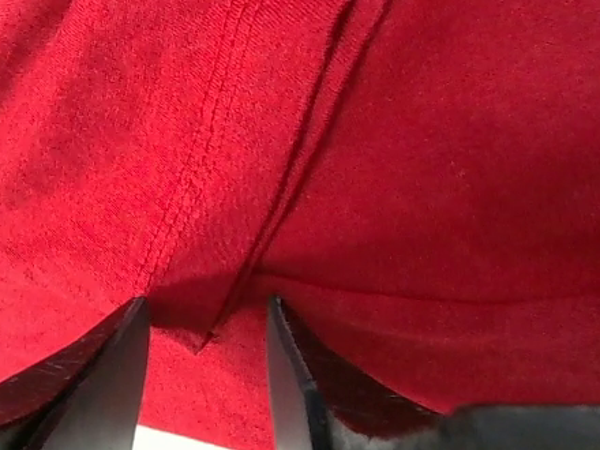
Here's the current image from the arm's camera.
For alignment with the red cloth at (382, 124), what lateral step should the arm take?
right 0.039 m
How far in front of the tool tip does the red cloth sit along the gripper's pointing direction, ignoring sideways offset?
~0.012 m
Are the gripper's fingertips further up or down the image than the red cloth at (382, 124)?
down
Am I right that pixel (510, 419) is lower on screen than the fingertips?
yes
